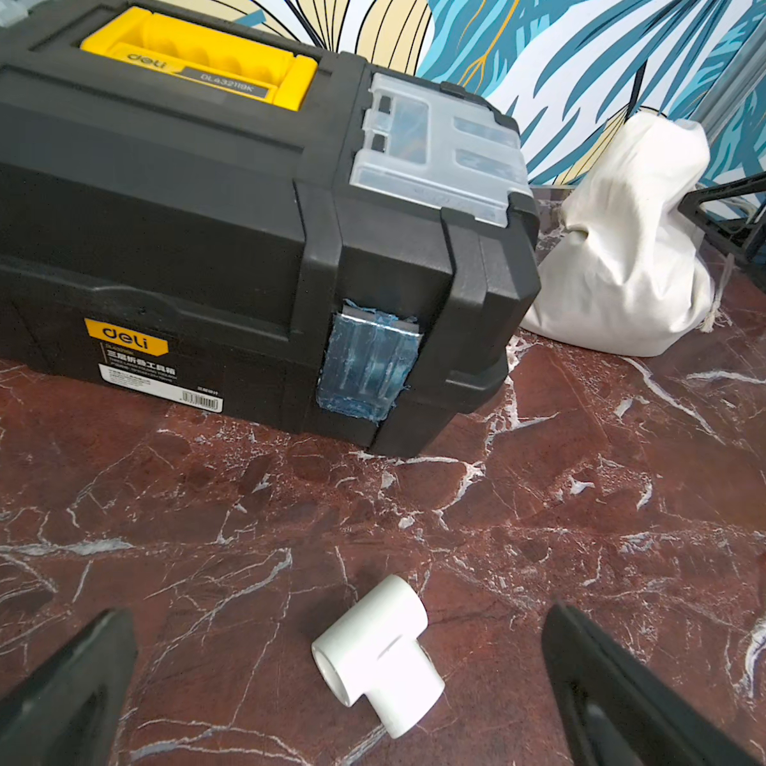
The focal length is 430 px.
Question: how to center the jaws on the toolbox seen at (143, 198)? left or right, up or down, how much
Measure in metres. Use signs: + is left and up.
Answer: [+0.086, +0.070]

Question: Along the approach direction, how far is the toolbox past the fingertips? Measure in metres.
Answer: 0.143

